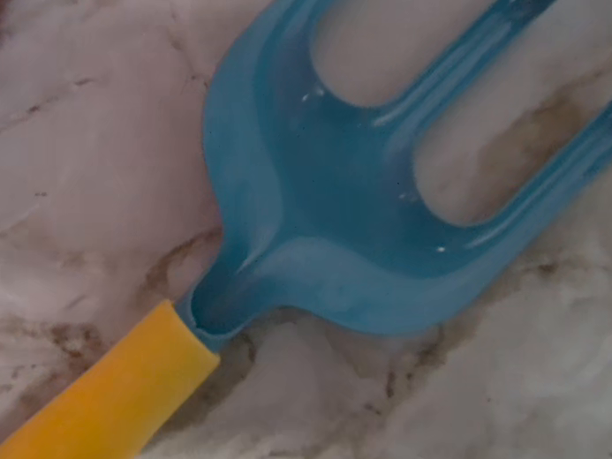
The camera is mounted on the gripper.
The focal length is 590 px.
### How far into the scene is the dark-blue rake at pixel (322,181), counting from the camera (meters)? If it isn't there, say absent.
0.124 m

